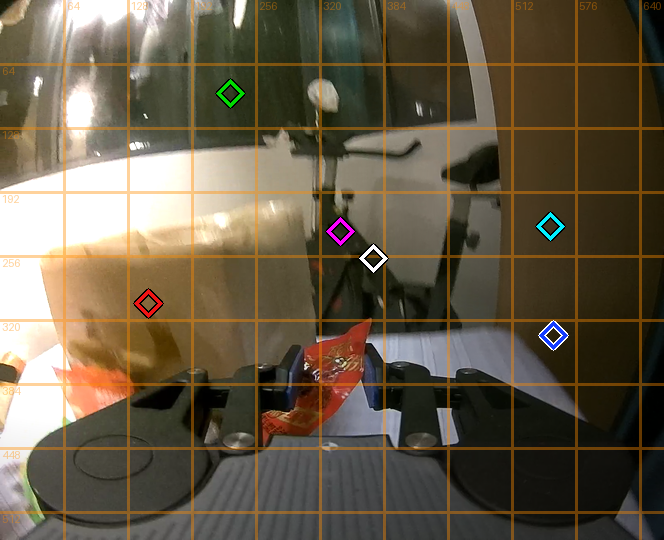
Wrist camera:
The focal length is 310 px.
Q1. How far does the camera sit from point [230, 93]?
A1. 137.7 cm

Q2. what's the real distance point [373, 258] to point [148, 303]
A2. 100.0 cm

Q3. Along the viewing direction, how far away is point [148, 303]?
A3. 21.7 cm

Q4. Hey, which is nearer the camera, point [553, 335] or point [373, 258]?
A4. Point [553, 335]

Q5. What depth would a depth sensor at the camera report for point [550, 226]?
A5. 40.3 cm

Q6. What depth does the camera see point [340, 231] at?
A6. 123.1 cm

